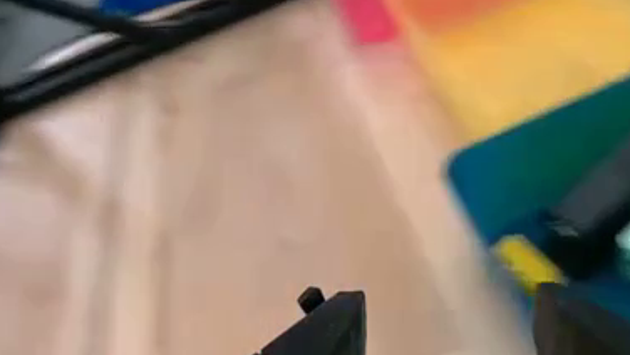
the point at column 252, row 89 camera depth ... 603 millimetres
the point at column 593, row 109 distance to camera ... 303 millimetres
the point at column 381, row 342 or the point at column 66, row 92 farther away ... the point at column 66, row 92
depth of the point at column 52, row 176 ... 624 millimetres
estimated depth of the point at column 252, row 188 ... 476 millimetres
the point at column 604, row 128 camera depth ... 309 millimetres
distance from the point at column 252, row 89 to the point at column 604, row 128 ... 384 millimetres
